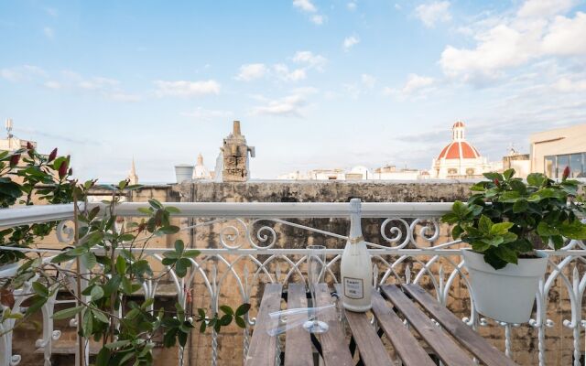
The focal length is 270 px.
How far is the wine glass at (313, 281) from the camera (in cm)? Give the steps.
Endpoints: (316, 245), (316, 332)
Physical size ≈ 27.1 cm
Size in pixels = 332 − 245 = 87 px
Distance = focal length × physical size / size in pixels = 270 × 27.1 / 87 = 84.1 cm
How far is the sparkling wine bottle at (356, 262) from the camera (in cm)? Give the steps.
Endpoints: (357, 198), (356, 312)
Physical size ≈ 37.4 cm
Size in pixels = √((357 − 356)² + (312 − 198)²) = 114 px
Distance = focal length × physical size / size in pixels = 270 × 37.4 / 114 = 88.6 cm
